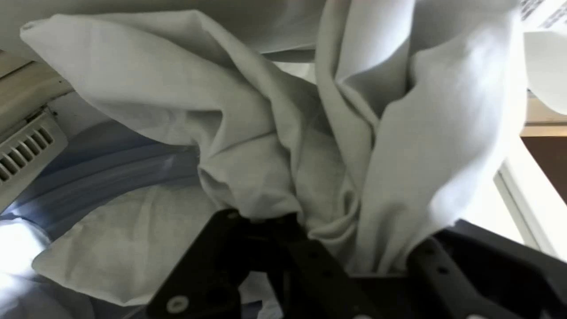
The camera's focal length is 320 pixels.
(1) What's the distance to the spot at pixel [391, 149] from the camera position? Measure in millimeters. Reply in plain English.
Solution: The distance between the lens and the spot at pixel [391, 149] is 108 millimeters.
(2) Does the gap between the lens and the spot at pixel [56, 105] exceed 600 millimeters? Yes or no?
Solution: no
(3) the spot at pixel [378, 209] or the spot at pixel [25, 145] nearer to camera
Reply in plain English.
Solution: For the spot at pixel [378, 209] versus the spot at pixel [25, 145], closer to the camera is the spot at pixel [378, 209].
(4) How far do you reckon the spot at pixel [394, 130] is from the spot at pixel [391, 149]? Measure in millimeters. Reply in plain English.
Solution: The segment joining the spot at pixel [394, 130] and the spot at pixel [391, 149] has a length of 6 millimeters.
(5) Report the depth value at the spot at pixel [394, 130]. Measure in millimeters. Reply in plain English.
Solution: The camera sees the spot at pixel [394, 130] at a depth of 108 millimeters.
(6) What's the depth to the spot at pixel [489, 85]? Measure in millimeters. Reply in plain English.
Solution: The estimated depth of the spot at pixel [489, 85] from the camera is 101 millimeters.
